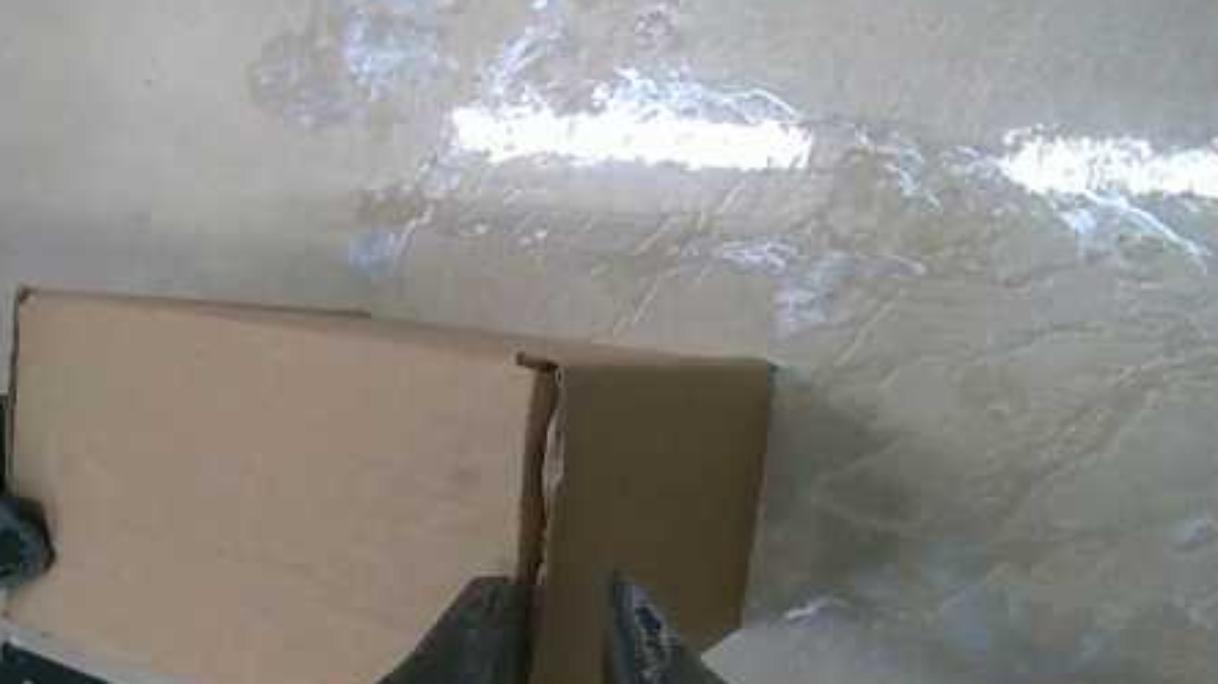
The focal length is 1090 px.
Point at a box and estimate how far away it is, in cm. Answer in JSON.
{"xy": [276, 487], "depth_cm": 16.6}
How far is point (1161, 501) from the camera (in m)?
0.200
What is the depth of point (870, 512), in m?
0.225
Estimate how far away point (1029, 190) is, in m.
0.206
